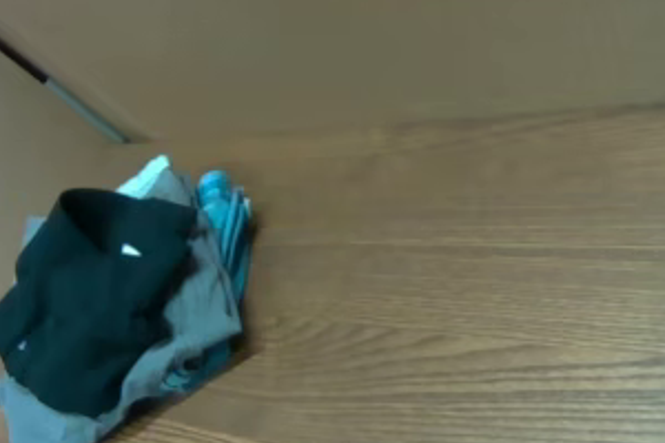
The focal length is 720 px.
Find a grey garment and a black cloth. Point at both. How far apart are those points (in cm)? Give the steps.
Grey garment: at (49, 435), depth ≈ 68.0 cm
Black cloth: at (74, 324), depth ≈ 65.5 cm
Gap across the image ≈ 11.3 cm
Depth gap = 68.0 − 65.5 = 2.5 cm
Straight-line distance = √(gap across the image² + depth gap²) = √(11.3² + 2.5²) = 11.6 cm
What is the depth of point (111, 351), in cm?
63.7
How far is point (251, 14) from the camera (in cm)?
69.6
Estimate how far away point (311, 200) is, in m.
0.790
